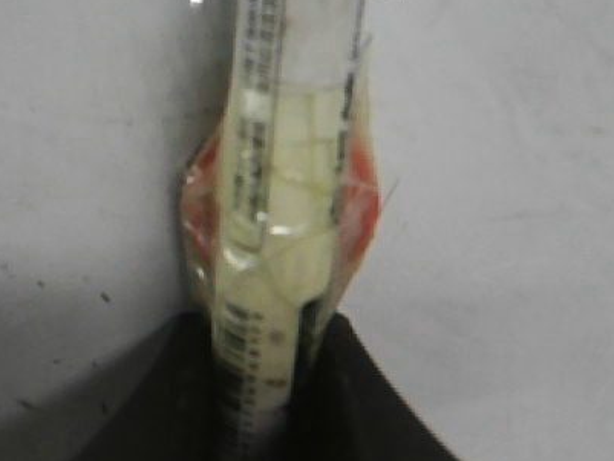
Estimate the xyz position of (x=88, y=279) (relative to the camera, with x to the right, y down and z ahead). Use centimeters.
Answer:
(-3.4, 0.8, 11.6)

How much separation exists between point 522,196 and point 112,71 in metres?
0.069

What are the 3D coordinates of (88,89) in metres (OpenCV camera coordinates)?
(-0.031, -0.020, 0.105)

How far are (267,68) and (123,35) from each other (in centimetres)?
2.9

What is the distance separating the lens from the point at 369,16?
0.359ft

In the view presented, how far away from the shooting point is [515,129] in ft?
0.402

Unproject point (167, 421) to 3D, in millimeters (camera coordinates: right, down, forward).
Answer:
(-15, 21, 84)

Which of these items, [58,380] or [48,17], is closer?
[48,17]

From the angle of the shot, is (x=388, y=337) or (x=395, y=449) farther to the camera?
(x=388, y=337)

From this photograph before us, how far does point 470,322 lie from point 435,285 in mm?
10

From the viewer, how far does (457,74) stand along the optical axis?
0.117 meters

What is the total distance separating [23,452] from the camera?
0.124 metres

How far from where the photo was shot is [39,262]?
113 mm

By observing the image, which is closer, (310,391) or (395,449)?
(395,449)

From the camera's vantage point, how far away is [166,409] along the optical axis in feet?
0.281

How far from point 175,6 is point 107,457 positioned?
2.36 inches

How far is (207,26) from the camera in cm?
10.5

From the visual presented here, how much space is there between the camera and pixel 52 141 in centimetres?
10.6

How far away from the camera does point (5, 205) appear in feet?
0.355

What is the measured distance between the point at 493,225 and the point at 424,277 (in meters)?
0.014

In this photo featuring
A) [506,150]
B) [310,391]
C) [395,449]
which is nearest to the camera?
[395,449]

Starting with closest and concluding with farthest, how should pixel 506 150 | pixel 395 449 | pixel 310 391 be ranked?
1. pixel 395 449
2. pixel 310 391
3. pixel 506 150
